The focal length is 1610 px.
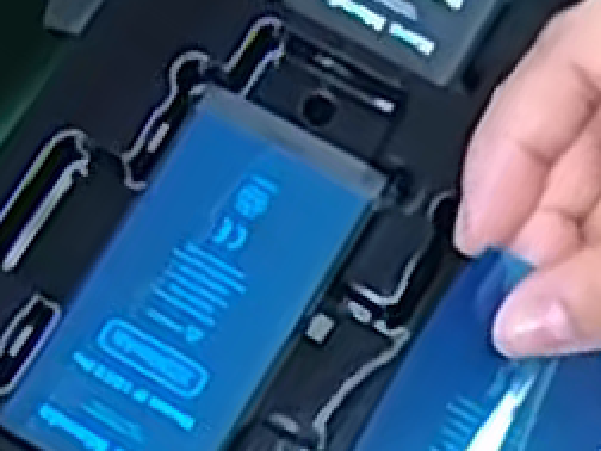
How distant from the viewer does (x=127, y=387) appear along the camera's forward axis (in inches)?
12.75

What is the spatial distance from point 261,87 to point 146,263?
0.153 feet

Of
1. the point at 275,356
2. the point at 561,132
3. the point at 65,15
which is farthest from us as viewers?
the point at 65,15

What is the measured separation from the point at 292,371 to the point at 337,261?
24 millimetres

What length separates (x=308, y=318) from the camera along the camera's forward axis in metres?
0.33

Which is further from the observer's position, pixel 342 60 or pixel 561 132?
pixel 342 60

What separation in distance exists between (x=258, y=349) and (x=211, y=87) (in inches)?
2.35

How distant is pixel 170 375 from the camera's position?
0.33 metres

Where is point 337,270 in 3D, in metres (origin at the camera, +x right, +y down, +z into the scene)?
(0.008, 0.009, 0.330)

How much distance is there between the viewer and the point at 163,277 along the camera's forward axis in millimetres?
332

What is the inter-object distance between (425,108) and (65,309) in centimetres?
8.7

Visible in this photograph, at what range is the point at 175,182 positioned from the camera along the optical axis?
340 mm

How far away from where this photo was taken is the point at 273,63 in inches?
13.73

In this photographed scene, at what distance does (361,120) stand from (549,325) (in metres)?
0.07

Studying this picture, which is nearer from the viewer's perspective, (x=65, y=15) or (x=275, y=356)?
(x=275, y=356)

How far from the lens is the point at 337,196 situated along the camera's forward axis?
1.102ft

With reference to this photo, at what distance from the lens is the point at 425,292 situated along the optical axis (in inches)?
12.91

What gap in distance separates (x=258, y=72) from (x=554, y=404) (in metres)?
0.10

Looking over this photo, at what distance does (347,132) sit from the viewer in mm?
344

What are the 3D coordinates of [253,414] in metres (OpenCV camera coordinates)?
(-0.009, 0.038, 0.322)

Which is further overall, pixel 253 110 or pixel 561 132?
pixel 253 110

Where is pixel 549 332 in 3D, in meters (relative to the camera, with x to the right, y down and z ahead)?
(0.046, 0.020, 0.295)

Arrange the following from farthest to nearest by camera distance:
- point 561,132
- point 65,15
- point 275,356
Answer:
point 65,15
point 275,356
point 561,132
